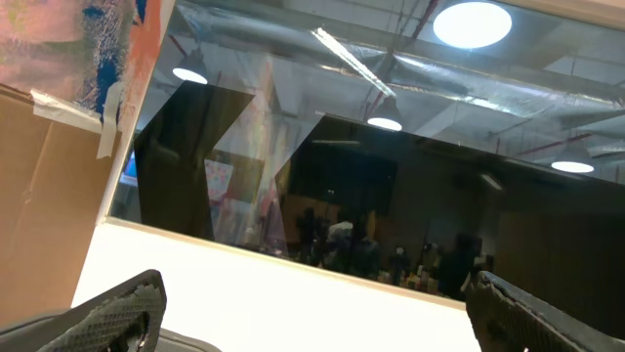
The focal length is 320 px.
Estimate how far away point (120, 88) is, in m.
0.79
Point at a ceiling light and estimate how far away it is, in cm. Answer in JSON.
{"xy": [472, 23], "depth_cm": 92.6}
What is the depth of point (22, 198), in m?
0.60
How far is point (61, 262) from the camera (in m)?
0.73
